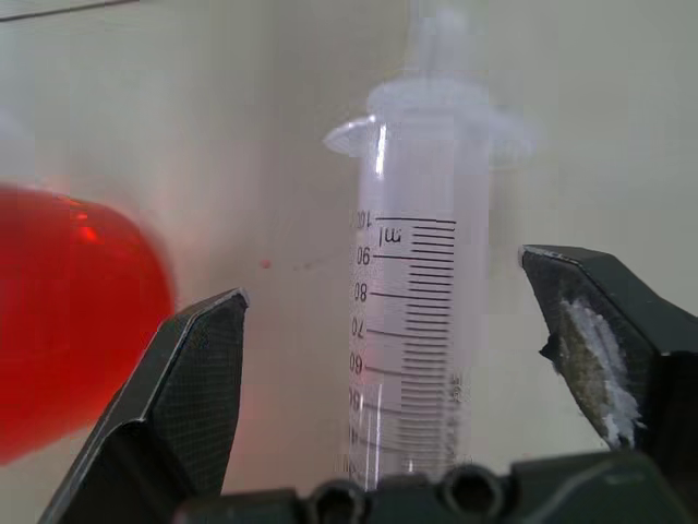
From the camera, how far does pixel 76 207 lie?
0.129 m

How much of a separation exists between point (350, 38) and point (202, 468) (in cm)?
11.3

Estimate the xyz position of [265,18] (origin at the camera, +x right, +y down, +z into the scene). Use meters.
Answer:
(-0.024, -0.074, 0.130)

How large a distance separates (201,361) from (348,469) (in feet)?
0.136

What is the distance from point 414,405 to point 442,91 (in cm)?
7.2

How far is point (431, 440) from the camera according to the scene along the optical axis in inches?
3.58

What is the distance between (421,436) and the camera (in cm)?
9.1

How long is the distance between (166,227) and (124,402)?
0.280ft

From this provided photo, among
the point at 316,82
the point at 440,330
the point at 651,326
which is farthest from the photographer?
the point at 316,82

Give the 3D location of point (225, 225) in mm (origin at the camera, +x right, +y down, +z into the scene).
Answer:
(-36, -11, 132)

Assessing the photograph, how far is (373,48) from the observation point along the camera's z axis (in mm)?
119

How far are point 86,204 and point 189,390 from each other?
98mm

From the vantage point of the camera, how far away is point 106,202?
142 millimetres

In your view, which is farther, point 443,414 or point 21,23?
point 21,23

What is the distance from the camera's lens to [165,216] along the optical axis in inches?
5.41

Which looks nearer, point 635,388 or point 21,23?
point 635,388

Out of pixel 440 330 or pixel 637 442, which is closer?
pixel 637 442

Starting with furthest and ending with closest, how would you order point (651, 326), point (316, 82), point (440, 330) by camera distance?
1. point (316, 82)
2. point (440, 330)
3. point (651, 326)

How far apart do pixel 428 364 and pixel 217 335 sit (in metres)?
0.043

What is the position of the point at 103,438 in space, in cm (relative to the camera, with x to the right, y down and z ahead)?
(-3.3, 2.4, 5.9)

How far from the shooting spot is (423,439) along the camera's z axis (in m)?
0.091

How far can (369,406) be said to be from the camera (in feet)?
0.301

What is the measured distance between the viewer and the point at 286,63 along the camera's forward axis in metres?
0.128
